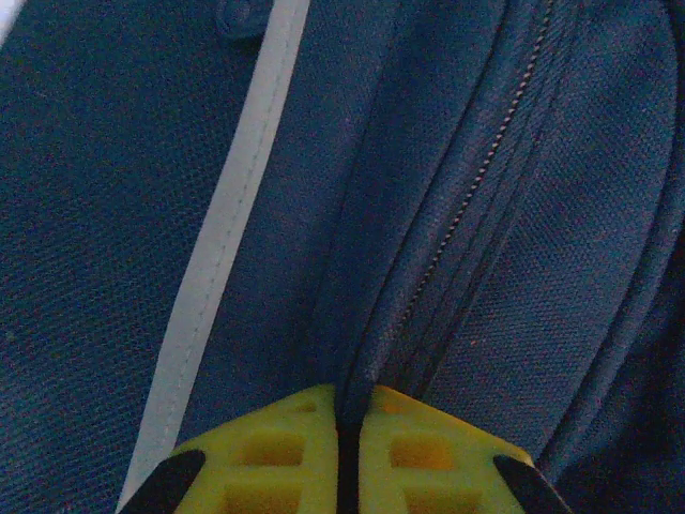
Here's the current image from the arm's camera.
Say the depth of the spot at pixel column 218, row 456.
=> 2.5 inches
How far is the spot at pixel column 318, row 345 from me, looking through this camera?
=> 3.8 inches
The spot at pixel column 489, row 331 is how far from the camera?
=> 3.8 inches
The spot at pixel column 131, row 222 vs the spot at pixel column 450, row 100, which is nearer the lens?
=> The spot at pixel column 450, row 100
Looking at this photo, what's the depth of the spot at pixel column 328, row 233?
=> 4.0 inches
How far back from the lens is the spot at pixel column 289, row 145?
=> 4.0 inches
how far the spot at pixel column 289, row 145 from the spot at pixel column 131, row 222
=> 1.8 inches
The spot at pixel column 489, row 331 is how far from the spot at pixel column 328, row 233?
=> 1.8 inches
